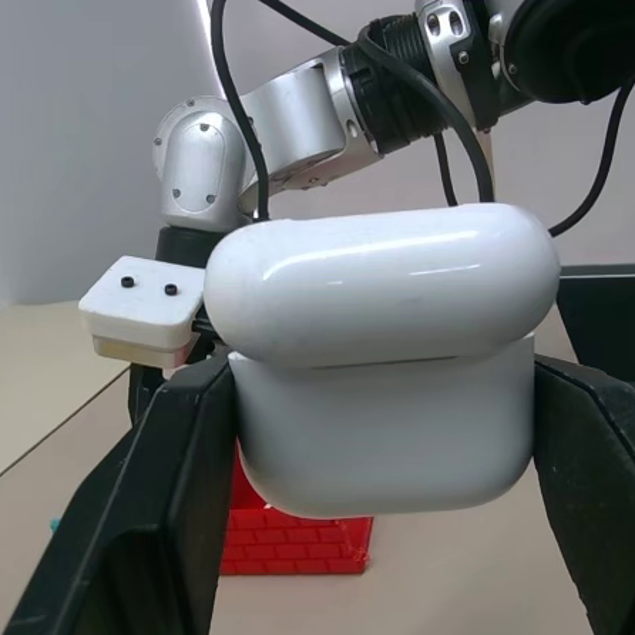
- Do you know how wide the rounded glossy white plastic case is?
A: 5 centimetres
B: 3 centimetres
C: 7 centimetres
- A
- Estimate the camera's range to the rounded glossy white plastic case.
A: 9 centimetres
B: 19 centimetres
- A
